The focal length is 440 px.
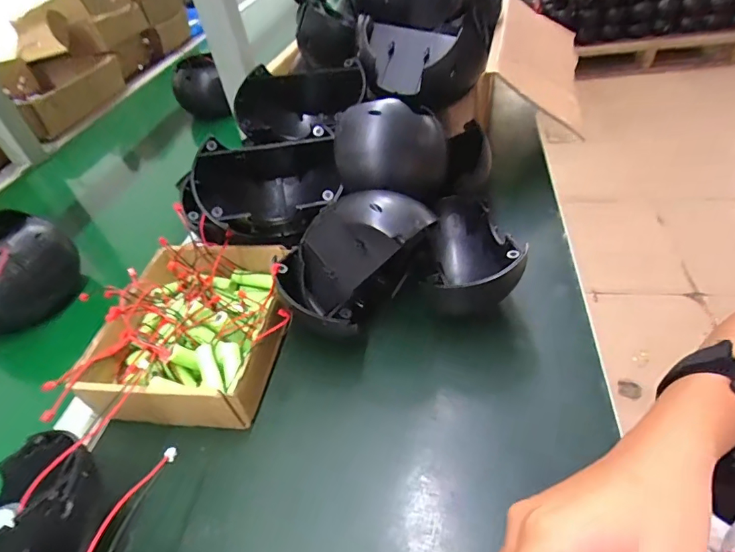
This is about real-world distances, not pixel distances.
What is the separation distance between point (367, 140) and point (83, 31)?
0.908 meters

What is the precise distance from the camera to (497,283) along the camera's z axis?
0.335 meters

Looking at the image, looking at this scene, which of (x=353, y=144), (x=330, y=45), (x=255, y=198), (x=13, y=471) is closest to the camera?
(x=13, y=471)

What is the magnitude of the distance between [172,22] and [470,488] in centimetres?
122.7

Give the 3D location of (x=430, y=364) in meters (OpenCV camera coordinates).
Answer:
(0.052, 0.073, 0.366)

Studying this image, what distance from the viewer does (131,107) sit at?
1.034 m

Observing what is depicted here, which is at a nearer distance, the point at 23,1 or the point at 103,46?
the point at 103,46

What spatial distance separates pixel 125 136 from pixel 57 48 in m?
0.204

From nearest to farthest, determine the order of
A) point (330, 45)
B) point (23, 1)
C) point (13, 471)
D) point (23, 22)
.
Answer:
point (13, 471) < point (330, 45) < point (23, 22) < point (23, 1)

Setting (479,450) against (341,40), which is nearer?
(479,450)

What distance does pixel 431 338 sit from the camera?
15.03 inches

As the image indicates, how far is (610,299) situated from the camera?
136.9cm

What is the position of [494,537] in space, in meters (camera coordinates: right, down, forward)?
(0.079, 0.164, 0.277)

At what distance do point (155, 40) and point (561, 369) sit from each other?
48.76 inches

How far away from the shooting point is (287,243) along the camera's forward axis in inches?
16.54

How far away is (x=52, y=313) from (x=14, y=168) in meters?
0.413

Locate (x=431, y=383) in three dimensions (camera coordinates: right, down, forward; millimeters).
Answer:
(51, 86, 354)

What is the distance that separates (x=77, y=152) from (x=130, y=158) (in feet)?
0.429

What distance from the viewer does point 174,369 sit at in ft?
1.184

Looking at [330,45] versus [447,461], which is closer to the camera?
[447,461]

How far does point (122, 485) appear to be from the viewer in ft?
1.057

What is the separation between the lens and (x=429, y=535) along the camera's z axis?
27.9cm

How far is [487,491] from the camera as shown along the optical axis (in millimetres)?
296
